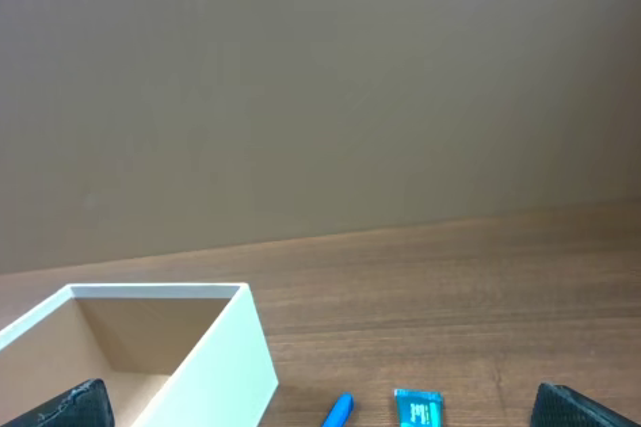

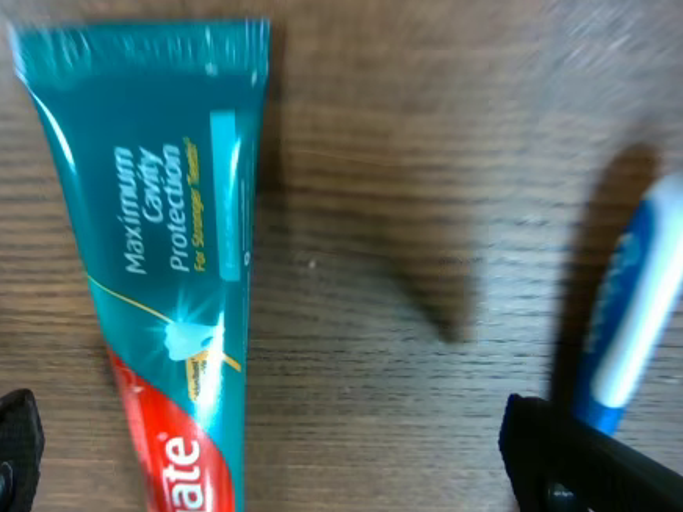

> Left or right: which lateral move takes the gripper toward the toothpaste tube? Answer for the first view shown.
right
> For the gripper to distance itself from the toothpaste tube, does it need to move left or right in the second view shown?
right
